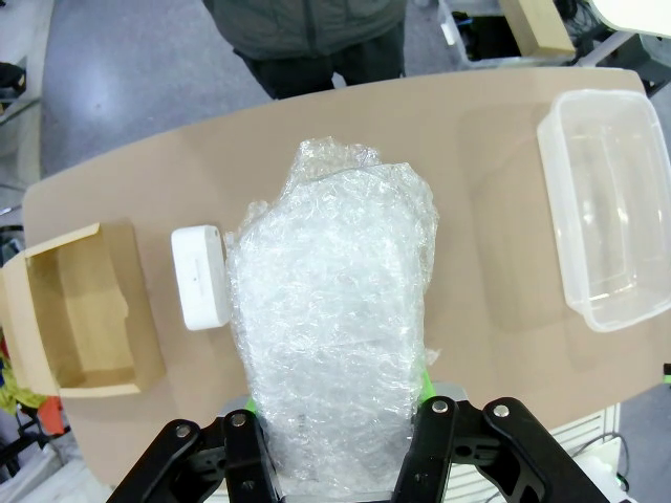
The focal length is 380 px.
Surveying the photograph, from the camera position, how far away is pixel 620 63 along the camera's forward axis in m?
1.15

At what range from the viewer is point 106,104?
144.5 centimetres

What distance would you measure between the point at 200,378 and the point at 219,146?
0.35m

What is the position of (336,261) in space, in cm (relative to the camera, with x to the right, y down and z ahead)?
(-0.1, 0.1, 9.9)

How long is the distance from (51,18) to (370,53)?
7.187 ft

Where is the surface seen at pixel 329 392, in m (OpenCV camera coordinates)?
(-0.002, 0.039, 0.104)

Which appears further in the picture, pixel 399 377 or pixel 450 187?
pixel 450 187

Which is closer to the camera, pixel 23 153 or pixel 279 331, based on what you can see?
pixel 279 331

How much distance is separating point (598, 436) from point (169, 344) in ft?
2.99

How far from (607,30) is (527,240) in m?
1.43

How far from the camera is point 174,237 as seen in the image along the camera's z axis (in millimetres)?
465

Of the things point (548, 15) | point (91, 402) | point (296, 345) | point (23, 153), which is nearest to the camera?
point (296, 345)

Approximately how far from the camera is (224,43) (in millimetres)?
1424

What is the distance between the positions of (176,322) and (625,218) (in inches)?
29.31

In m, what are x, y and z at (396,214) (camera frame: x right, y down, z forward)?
(0.016, -0.012, 0.103)

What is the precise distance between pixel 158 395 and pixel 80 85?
5.658ft

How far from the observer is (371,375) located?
0.10 meters

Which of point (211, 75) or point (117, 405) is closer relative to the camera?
point (117, 405)

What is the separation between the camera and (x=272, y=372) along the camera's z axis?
105mm

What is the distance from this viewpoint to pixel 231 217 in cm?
53.2

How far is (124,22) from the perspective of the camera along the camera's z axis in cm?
143.7

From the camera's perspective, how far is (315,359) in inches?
4.07

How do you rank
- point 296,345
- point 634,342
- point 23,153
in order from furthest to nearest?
point 23,153
point 634,342
point 296,345
